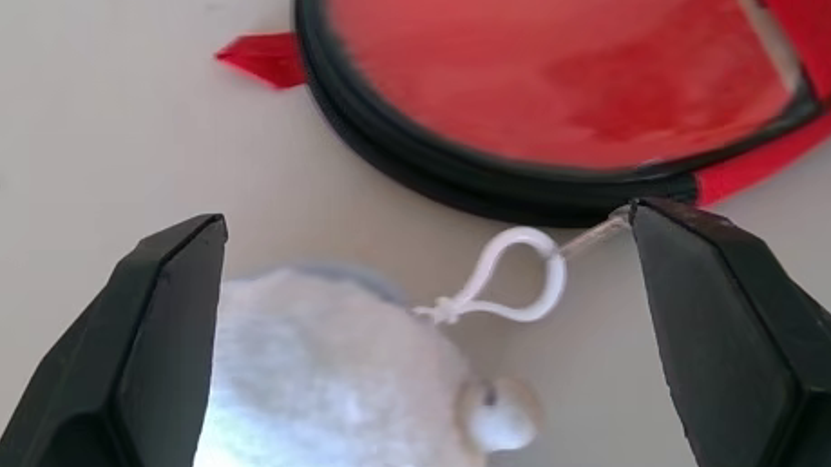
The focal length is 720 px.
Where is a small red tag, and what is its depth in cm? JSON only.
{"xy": [265, 57], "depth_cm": 25.3}
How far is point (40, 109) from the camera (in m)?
0.241
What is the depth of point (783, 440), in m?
0.076
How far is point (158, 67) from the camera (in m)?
0.253
